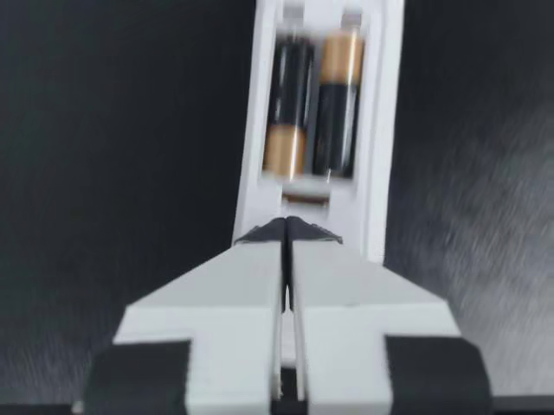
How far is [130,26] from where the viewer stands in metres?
0.22

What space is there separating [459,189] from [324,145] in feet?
0.20

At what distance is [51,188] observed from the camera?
21.1 centimetres

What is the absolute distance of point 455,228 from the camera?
209mm

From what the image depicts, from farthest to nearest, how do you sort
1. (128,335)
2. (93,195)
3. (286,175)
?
(93,195) → (286,175) → (128,335)

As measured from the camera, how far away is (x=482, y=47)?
0.22m

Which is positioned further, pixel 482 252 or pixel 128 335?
pixel 482 252

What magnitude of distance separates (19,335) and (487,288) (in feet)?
0.58

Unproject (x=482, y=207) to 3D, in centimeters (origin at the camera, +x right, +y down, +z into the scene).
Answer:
(7.2, 0.1, 21.1)

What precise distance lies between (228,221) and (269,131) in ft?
0.14

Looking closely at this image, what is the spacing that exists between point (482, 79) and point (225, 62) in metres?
0.10

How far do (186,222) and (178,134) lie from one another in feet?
0.11

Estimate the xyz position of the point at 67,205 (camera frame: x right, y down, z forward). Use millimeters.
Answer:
(-86, 0, 210)

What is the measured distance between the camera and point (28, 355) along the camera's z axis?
204 mm

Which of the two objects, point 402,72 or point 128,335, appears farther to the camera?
point 402,72

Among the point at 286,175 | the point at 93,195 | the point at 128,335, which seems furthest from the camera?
the point at 93,195

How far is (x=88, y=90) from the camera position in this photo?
0.21 meters

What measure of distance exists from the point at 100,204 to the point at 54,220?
0.061 ft

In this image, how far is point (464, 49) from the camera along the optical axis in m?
0.22

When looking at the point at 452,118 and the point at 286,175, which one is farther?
the point at 452,118

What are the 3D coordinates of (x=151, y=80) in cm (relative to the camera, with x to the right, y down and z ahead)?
(-5.5, -4.8, 21.5)

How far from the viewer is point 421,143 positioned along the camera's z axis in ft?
0.70

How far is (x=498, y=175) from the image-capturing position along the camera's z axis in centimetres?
21.2
